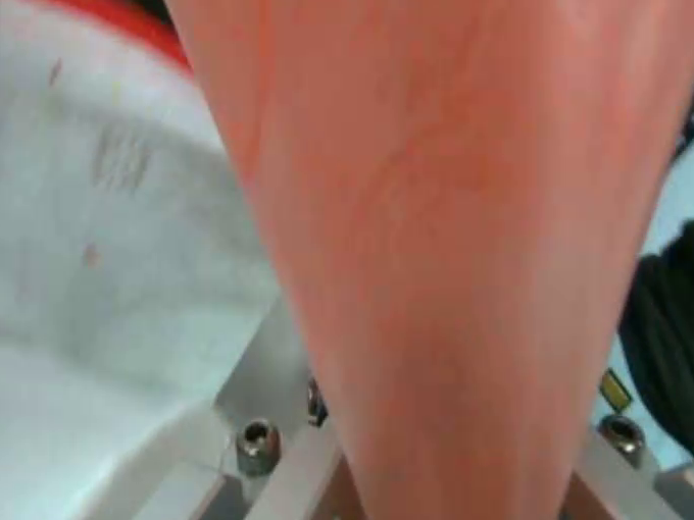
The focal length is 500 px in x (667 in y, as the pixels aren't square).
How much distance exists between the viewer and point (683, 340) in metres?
0.74

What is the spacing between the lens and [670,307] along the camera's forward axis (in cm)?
77.0

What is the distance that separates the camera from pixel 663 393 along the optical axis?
2.414ft

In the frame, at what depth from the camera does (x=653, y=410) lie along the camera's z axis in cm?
74.1
